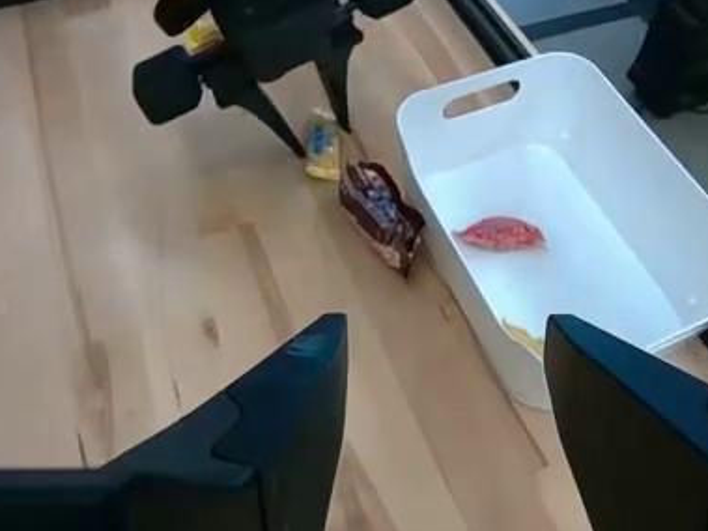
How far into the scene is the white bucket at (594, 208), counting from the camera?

~406 millimetres

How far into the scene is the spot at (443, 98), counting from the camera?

~369 millimetres

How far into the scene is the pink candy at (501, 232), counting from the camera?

~383 millimetres

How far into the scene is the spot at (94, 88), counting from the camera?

~485 millimetres

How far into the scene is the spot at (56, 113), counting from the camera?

~472 millimetres

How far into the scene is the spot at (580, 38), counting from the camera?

~1728 millimetres

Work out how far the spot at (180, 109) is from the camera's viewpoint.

~375 millimetres

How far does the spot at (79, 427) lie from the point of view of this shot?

~350 millimetres

